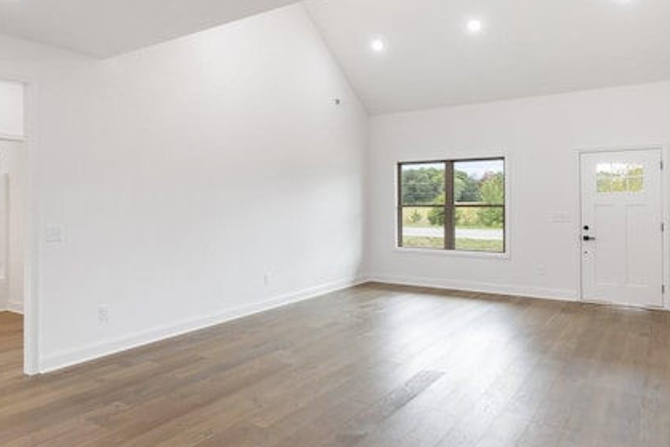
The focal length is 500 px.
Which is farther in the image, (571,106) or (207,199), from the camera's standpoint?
(571,106)

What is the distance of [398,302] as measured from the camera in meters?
6.86

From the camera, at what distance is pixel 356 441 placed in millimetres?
2953

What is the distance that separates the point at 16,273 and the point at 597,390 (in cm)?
647

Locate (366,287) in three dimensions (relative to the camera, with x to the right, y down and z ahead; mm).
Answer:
(469, 989, 7956)

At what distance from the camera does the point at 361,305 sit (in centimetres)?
666

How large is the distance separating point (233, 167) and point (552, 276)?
4615 mm

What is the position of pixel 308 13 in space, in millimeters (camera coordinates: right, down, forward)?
(-384, -2989, 6960)

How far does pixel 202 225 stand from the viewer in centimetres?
535

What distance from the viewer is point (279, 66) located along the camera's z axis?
6.43 metres

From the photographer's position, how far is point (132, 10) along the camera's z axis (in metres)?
3.21

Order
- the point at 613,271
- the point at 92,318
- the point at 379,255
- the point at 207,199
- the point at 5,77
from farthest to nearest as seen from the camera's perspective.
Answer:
the point at 379,255 → the point at 613,271 → the point at 207,199 → the point at 92,318 → the point at 5,77

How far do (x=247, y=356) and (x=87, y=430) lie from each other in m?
1.62

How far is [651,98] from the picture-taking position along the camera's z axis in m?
6.51

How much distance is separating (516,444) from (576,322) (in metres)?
3.30

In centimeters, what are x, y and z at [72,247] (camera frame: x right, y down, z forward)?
(-222, 20, 412)

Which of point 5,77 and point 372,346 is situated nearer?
point 5,77

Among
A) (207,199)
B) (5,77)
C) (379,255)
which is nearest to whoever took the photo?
(5,77)

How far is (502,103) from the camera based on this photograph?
24.3ft

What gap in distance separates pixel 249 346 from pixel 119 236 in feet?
5.18

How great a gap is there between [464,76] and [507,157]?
1.34 metres

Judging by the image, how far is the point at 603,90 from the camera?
6.77m

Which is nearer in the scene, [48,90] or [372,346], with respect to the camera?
[48,90]
